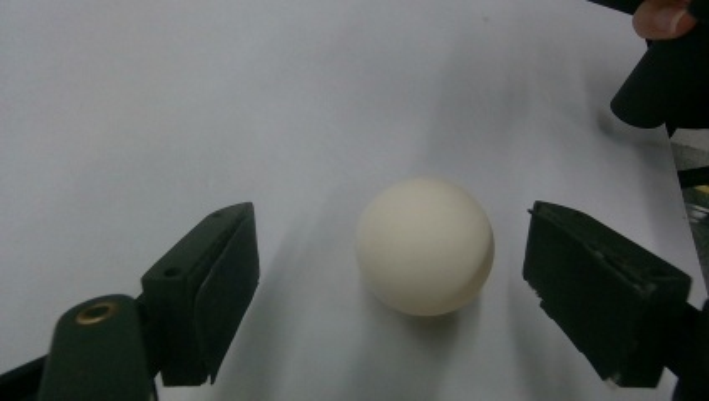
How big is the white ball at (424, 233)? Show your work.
Actual size ~ 3.8 cm
Edges: (424, 179), (424, 314)
Apparent size = 314 - 179 = 135 px
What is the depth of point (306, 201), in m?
0.14
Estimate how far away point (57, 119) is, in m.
0.15
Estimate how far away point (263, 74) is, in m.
0.18
